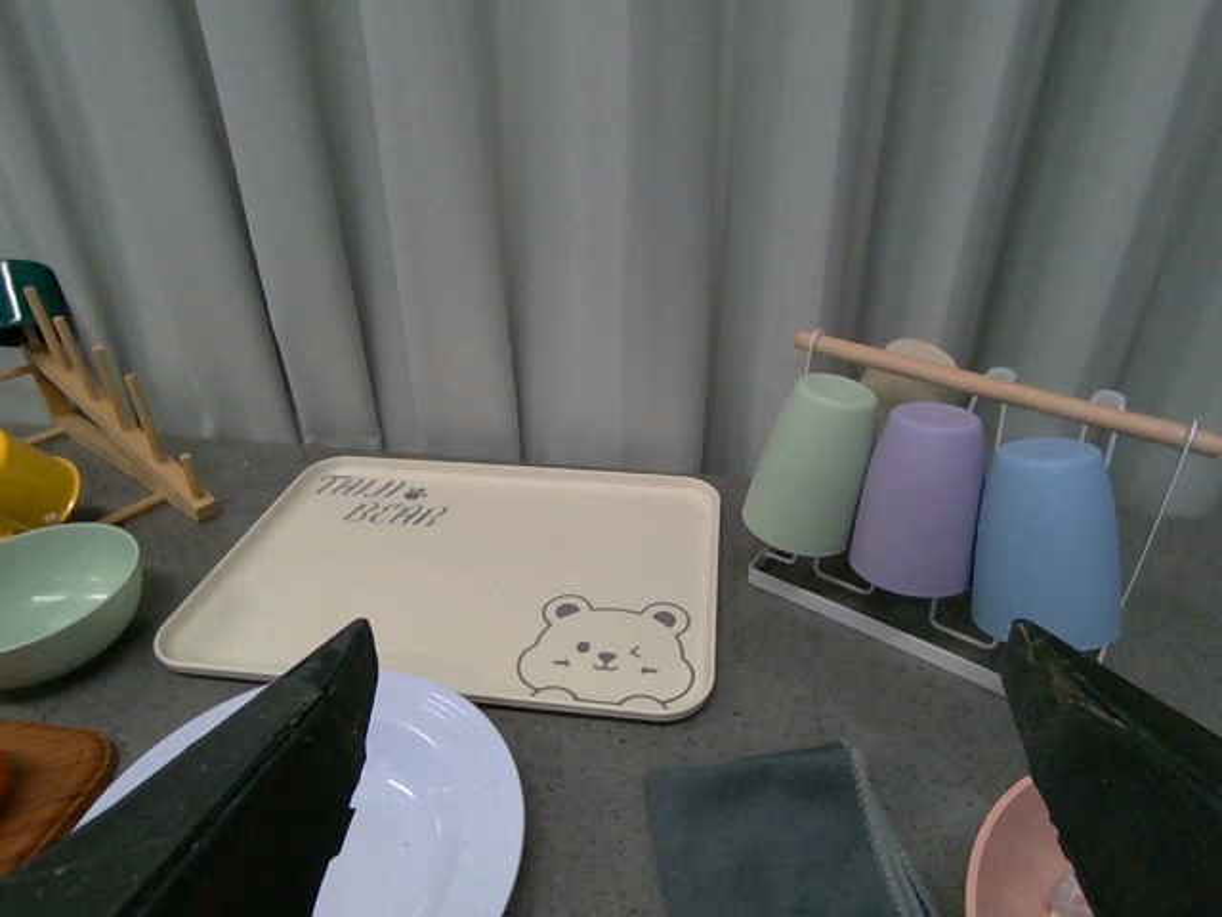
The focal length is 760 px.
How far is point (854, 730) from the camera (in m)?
0.458
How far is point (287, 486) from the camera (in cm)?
71.0
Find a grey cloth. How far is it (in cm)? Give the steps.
Position in the image: (776, 833)
Endpoints: (656, 863), (892, 828)
Apparent size = sqrt((892 - 656)**2 + (863 - 828)**2) = 239 px
True size ~ 12.3 cm
Depth = focal length * true size / apparent size = 760 * 12.3 / 239 = 39.1 cm
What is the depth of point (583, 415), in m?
0.710
